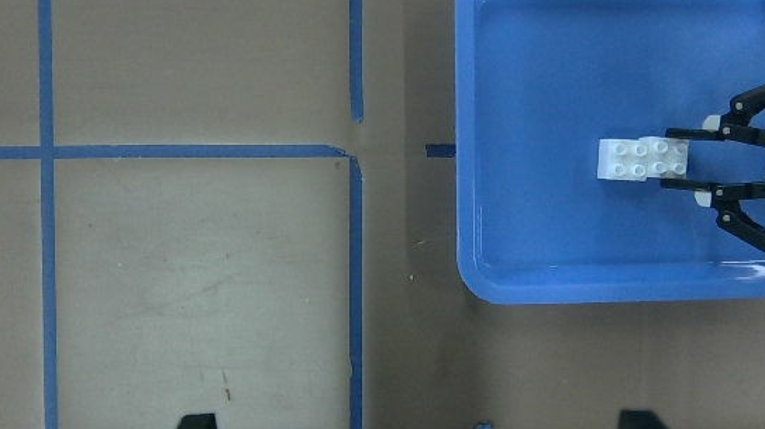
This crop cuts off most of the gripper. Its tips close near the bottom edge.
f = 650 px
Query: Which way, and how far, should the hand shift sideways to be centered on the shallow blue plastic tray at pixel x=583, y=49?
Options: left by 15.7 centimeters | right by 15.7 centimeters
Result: right by 15.7 centimeters
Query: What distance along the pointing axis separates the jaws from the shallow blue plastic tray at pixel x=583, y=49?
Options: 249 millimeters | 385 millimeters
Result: 385 millimeters
